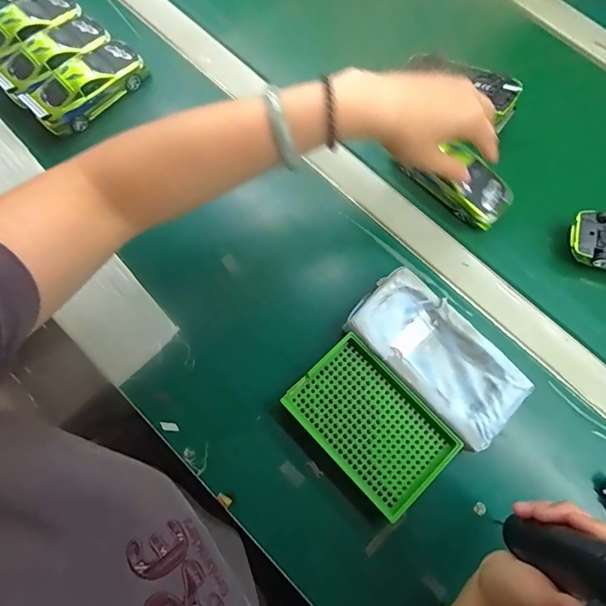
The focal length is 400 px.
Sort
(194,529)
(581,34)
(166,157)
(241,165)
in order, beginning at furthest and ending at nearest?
(581,34)
(241,165)
(166,157)
(194,529)

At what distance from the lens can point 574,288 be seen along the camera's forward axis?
431mm

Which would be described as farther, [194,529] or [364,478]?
[364,478]

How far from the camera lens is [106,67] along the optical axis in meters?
0.43

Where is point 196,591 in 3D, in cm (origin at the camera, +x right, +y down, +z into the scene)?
(-6.4, 17.2, 23.7)

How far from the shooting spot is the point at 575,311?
0.42m

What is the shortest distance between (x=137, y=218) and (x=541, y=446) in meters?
0.41

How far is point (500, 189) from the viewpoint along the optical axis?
1.347 ft

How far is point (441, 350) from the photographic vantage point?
37.2 centimetres

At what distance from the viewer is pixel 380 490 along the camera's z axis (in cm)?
34.4

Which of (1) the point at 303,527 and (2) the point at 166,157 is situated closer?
(2) the point at 166,157

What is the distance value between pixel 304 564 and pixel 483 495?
172 millimetres

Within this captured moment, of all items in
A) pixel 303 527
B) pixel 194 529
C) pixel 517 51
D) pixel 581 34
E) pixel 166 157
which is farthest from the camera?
pixel 517 51

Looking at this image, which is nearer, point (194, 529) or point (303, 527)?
point (194, 529)

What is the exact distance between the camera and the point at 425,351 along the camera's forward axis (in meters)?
0.37

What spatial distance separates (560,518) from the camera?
260 mm

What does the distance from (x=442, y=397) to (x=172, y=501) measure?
0.765ft

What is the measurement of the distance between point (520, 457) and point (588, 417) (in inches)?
2.93

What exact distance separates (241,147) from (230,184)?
0.04m

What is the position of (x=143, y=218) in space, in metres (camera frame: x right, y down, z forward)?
(-0.126, -0.066, 0.313)

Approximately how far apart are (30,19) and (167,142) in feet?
1.06

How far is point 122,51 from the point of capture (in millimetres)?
440

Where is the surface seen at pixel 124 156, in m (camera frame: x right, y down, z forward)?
(-0.125, -0.102, 0.278)
